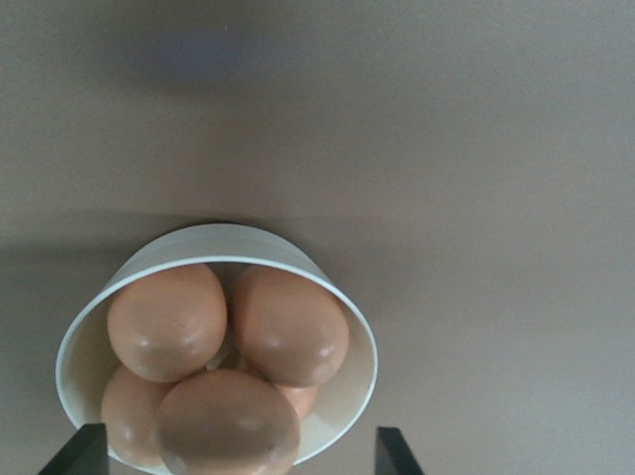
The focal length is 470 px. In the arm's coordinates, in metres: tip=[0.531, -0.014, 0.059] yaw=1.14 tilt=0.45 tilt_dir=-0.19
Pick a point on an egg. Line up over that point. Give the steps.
Egg: pixel (227, 430)
Going straight down, the gripper lands at: (246, 439)
Offset right in the picture ≈ -0.006 m
Offset up in the picture ≈ 0.015 m
Picture right, in the arm's axes = (cos(yaw), sin(yaw)) = (cos(1.14), sin(1.14)) = (0.418, 0.909)
Picture up, in the arm's axes = (-sin(yaw), cos(yaw)) = (-0.909, 0.418)
Move = offset right × picture right + offset up × picture up = -0.006 × (0.418, 0.909) + 0.015 × (-0.909, 0.418) = (-0.016, 0.001) m
New position = tip + move = (0.531, -0.014) + (-0.016, 0.001) = (0.515, -0.013) m
Distance to move = √((-0.016)² + 0.001²) = 0.016 m
Already lined up (within 0.02 m)? 0.016 < 0.02, so yes
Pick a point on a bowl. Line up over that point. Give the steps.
Bowl: pixel (359, 365)
Going straight down, the gripper lands at: (246, 439)
Offset right in the picture ≈ 0.048 m
Offset up in the picture ≈ 0.006 m
Picture right, in the arm's axes = (cos(yaw), sin(yaw)) = (cos(1.14), sin(1.14)) = (0.418, 0.909)
Picture up, in the arm's axes = (-sin(yaw), cos(yaw)) = (-0.909, 0.418)
Move = offset right × picture right + offset up × picture up = 0.048 × (0.418, 0.909) + 0.006 × (-0.909, 0.418) = (0.015, 0.046) m
New position = tip + move = (0.531, -0.014) + (0.015, 0.046) = (0.546, 0.032) m
Distance to move = √(0.015² + 0.046²) = 0.048 m
Already lined up (within 0.02 m)? 0.048 ≥ 0.02, so no
